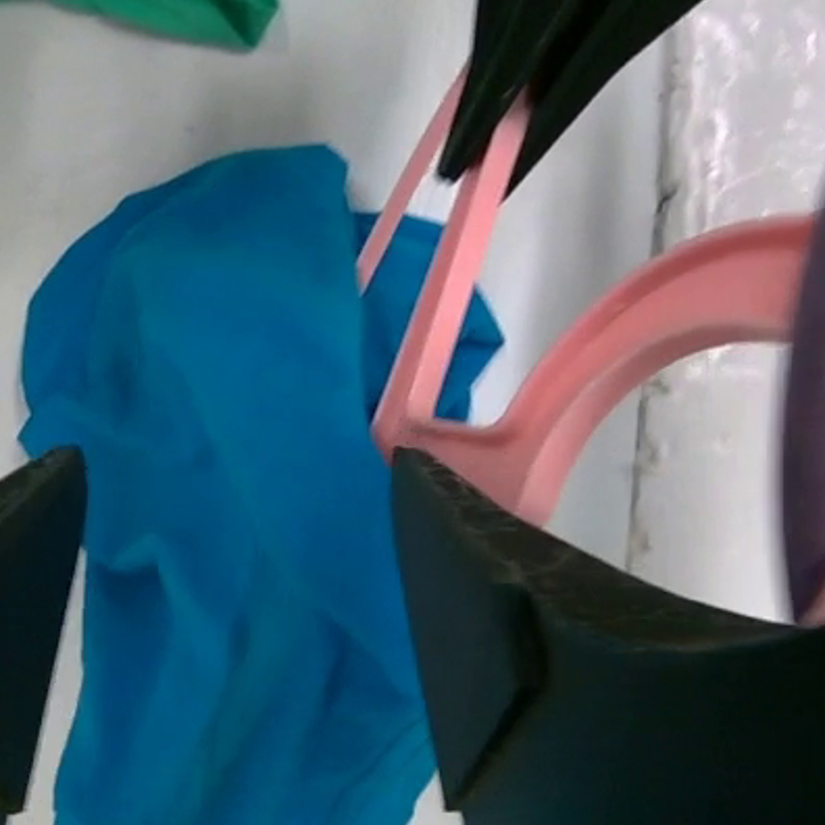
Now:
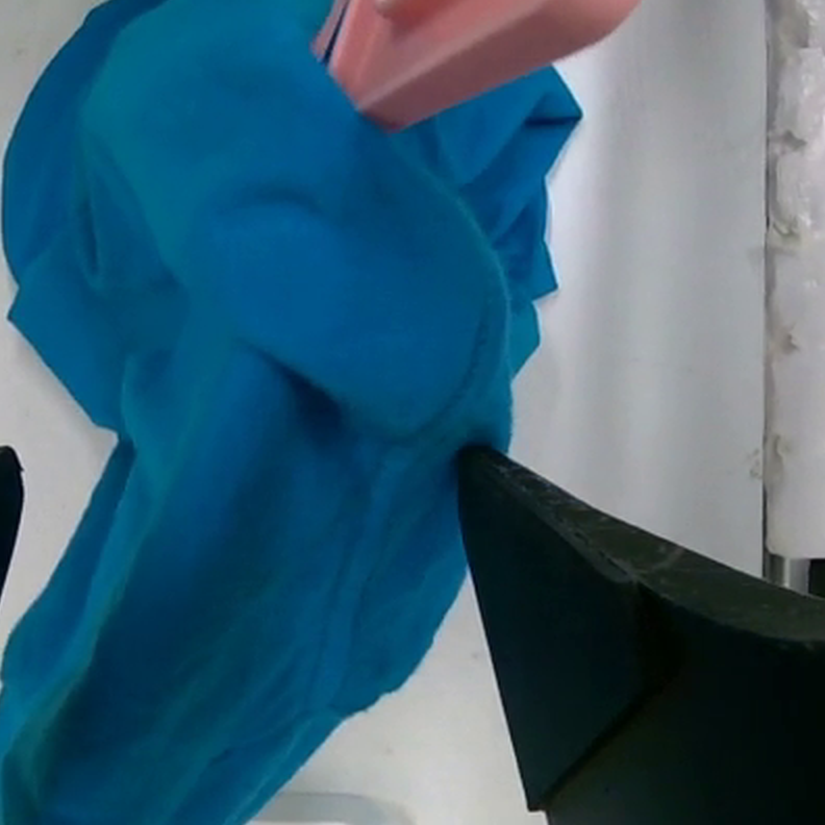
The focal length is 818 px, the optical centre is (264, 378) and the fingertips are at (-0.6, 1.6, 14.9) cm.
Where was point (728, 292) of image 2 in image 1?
[602, 496]
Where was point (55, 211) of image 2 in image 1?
[72, 357]
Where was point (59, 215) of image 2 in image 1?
[76, 362]
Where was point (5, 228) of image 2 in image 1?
[24, 361]
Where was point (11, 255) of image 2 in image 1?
[28, 385]
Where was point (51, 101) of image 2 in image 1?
[81, 263]
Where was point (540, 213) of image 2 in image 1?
[464, 412]
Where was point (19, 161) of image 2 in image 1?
[45, 307]
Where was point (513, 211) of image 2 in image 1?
[443, 412]
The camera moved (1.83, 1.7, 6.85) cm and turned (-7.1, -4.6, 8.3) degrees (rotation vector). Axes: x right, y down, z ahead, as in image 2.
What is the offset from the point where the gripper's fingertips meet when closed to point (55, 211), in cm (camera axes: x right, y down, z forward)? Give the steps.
Same point in image 1: (72, 357)
Lens distortion: small
With the camera's turn undone = (72, 357) rotated by (7.1, 4.6, -8.3) degrees = (130, 279)
Disparity in x = 130 - 55 = 75 px
Pixels from centre = 130 - 264 = -134 px
Depth = (focal length * move right - pixels from centre * move ahead) / disparity = (818 * 1.83 - (-134) * 6.85) / 75 = (1496.94 - (-917.9)) / 75 = 2414.84 / 75 = 32.2 cm
Right of the camera = (x - centre x) * depth / focal length = (55 - 264) * 32.2 / 818 = -8.2 cm
Down from the camera = (y - centre y) * depth / focal length = (211 - 378) * 32.2 / 818 = -6.6 cm
Offset = (right, down, depth) - fingertips = (-8.2, -6.6, 32.2) - (-0.6, 1.6, 14.9) = (-7.6, -8.2, 17.3) cm
Between the fingers? no
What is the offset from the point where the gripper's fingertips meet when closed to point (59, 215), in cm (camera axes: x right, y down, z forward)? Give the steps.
Same point in image 1: (76, 362)
Lens distortion: small
With the camera's turn undone = (76, 362) rotated by (7.1, 4.6, -8.3) degrees = (135, 284)
Disparity in x = 135 - 59 = 76 px
Pixels from centre = 135 - 264 = -129 px
Depth = (focal length * move right - pixels from centre * move ahead) / disparity = (818 * 1.83 - (-129) * 6.85) / 76 = (1496.94 - (-883.65)) / 76 = 2380.59 / 76 = 31.3 cm
Right of the camera = (x - centre x) * depth / focal length = (59 - 264) * 31.3 / 818 = -7.8 cm
Down from the camera = (y - centre y) * depth / focal length = (215 - 378) * 31.3 / 818 = -6.2 cm
Offset = (right, down, depth) - fingertips = (-7.8, -6.2, 31.3) - (-0.6, 1.6, 14.9) = (-7.2, -7.8, 16.4) cm
Between the fingers? no
